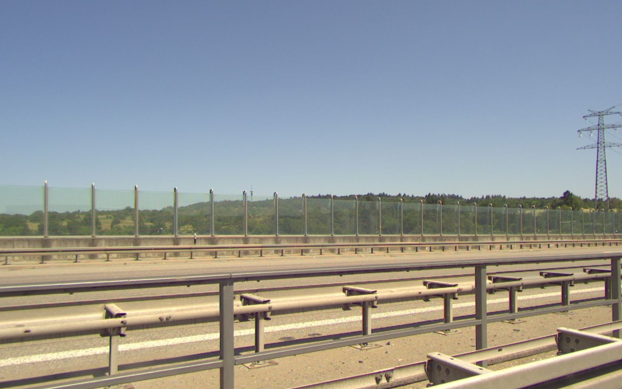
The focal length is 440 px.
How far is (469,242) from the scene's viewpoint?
3541 centimetres

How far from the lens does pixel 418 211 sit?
32.6m

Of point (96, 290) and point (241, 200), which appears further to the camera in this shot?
point (241, 200)

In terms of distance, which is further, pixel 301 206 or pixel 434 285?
pixel 301 206

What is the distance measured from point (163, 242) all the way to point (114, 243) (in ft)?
7.77

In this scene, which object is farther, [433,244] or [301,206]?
[433,244]

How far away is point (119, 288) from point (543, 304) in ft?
29.4

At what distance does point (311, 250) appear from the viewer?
26.5 m

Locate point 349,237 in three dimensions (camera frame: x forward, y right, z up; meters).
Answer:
(28.97, 2.54, -2.69)

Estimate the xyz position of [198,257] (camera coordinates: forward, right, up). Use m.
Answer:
(21.65, -5.63, -2.99)

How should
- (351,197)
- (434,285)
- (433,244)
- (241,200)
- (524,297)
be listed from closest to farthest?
(434,285), (524,297), (241,200), (351,197), (433,244)

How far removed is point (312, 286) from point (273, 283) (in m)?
1.09

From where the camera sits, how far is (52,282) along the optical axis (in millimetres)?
11441

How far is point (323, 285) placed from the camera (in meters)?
10.9

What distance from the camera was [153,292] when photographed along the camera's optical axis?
9.61m

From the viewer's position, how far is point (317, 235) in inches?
1084

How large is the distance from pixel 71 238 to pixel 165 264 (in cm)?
560

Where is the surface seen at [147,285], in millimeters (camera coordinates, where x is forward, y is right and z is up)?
(11098, -4228, -2239)

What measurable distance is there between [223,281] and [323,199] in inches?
674

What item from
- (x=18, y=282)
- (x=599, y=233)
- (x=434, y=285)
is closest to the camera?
(x=434, y=285)

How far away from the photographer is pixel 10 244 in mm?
18821

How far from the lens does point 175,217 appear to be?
23.0m

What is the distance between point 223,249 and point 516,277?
1914cm
